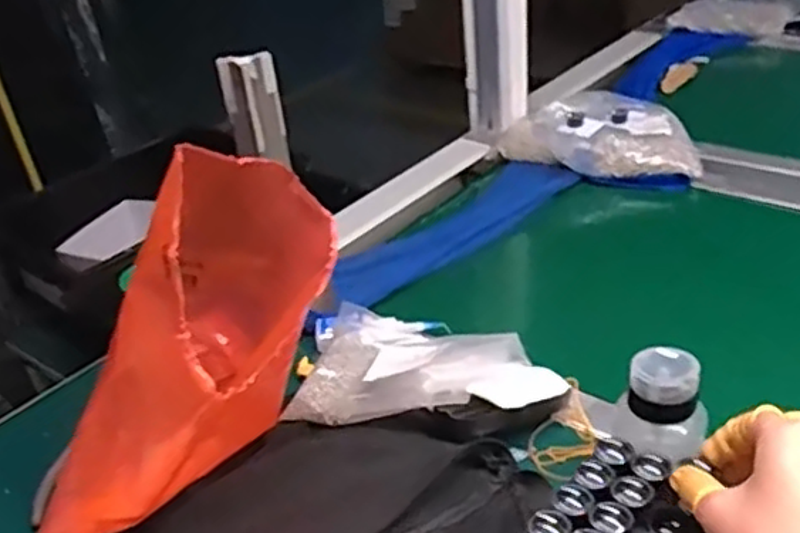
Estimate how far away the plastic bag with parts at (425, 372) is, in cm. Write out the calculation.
Opposite edges: (299, 387), (569, 387)
True span ≈ 23.0 cm
Span in pixels = 569 - 299 = 270 px
Focal length ≈ 820 px
Distance from the camera = focal length · true span / span in pixels = 820 · 23.0 / 270 = 69.9 cm
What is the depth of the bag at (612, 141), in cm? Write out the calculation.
Opposite edges: (496, 143), (696, 146)
True span ≈ 25.8 cm
Span in pixels = √((696 - 496)² + (146 - 143)²) = 200 px
Distance from the camera = focal length · true span / span in pixels = 820 · 25.8 / 200 = 105.8 cm
